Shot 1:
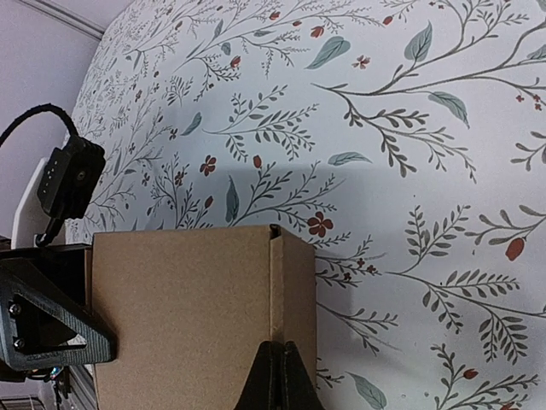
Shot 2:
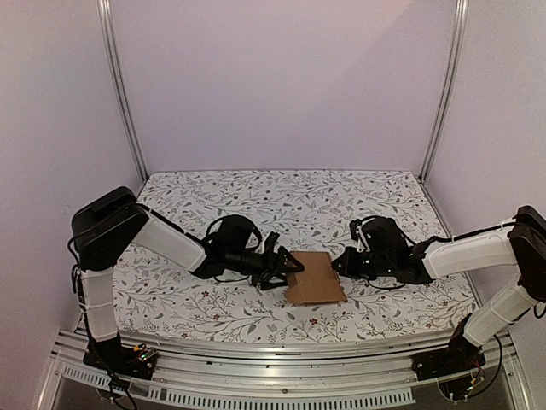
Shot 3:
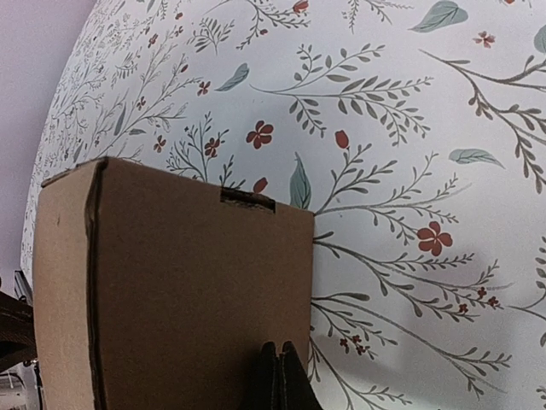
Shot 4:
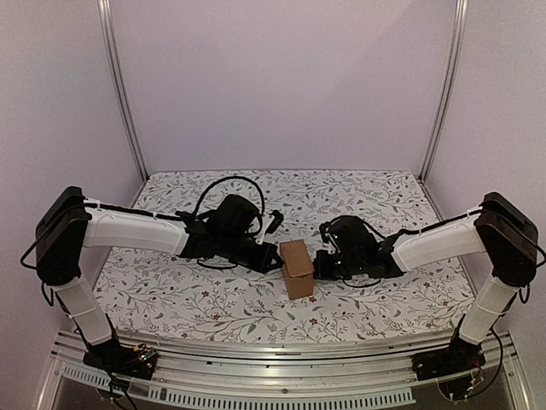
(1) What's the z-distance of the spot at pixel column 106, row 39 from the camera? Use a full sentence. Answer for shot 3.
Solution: The spot at pixel column 106, row 39 has a depth from the camera of 0.338 m.
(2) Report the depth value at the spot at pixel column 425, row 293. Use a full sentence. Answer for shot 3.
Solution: Looking through the camera, the spot at pixel column 425, row 293 is about 0.106 m away.
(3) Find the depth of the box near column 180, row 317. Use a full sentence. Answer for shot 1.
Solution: Measured from the camera, the box near column 180, row 317 is 0.111 m away.
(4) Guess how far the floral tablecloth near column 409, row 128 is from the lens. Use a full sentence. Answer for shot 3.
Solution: Along the camera's viewing axis, the floral tablecloth near column 409, row 128 is 0.118 m out.
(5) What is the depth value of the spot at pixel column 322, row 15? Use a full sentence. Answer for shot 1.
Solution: The depth of the spot at pixel column 322, row 15 is 0.183 m.
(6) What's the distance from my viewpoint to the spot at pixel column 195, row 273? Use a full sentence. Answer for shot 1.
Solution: By my estimate, the spot at pixel column 195, row 273 is 0.112 m from the camera.
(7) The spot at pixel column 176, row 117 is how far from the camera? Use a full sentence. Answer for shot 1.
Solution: In camera coordinates, the spot at pixel column 176, row 117 has a depth of 0.260 m.
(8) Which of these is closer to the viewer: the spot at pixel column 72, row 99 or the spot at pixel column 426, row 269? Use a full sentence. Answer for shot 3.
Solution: Of the two, the spot at pixel column 72, row 99 and the spot at pixel column 426, row 269, the one nearest the camera is the spot at pixel column 426, row 269.
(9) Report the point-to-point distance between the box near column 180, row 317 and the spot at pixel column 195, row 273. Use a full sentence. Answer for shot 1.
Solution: The 3D distance between the box near column 180, row 317 and the spot at pixel column 195, row 273 comes to 0.021 m.
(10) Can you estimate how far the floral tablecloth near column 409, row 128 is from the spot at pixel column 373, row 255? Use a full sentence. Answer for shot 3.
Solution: Measured point to point, the spot at pixel column 373, row 255 and the floral tablecloth near column 409, row 128 are 0.059 m apart.
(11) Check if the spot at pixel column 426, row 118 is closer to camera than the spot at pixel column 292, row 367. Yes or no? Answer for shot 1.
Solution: No
